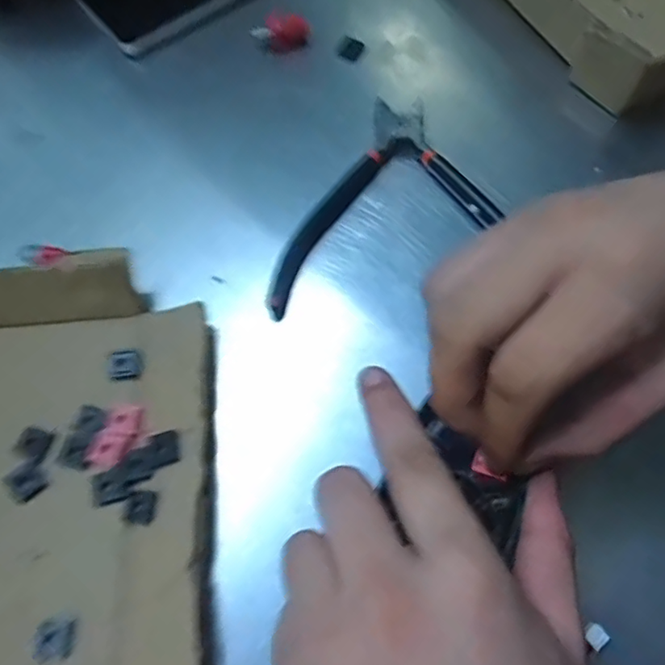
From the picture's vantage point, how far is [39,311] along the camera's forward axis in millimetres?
273

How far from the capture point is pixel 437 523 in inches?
6.91

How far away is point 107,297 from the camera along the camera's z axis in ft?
0.880

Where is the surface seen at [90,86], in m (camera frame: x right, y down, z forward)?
(-0.148, -0.151, 0.354)

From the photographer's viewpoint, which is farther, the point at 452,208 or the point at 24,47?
the point at 24,47

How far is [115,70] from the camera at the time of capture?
356 mm

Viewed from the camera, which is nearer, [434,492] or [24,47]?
[434,492]

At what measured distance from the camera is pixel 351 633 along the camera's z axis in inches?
6.21

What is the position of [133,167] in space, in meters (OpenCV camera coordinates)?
(-0.115, -0.096, 0.335)

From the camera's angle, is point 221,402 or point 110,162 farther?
point 110,162

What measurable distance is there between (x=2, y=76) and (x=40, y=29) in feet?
0.129

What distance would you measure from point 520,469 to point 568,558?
0.104ft

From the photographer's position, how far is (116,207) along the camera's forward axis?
32.3 centimetres

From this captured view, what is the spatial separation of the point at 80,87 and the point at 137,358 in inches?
7.77

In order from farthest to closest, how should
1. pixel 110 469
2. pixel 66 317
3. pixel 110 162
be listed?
pixel 110 162
pixel 66 317
pixel 110 469

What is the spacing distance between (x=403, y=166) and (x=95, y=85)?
19.9cm

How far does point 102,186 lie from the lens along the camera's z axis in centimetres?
32.8

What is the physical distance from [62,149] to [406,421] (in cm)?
26.6

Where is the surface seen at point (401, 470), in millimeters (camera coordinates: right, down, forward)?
(24, 47, 197)

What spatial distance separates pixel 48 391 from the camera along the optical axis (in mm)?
309

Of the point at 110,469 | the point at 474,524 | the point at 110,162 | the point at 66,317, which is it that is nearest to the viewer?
the point at 474,524

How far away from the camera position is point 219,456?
265 millimetres
